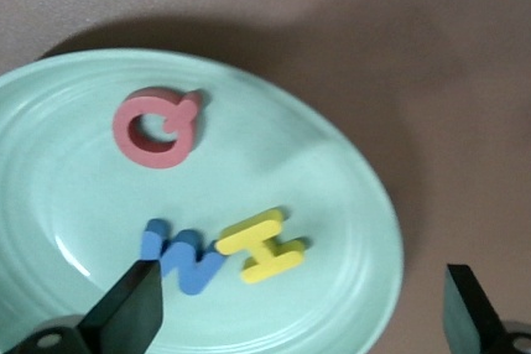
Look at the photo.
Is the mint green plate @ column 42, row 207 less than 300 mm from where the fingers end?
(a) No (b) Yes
(b) Yes
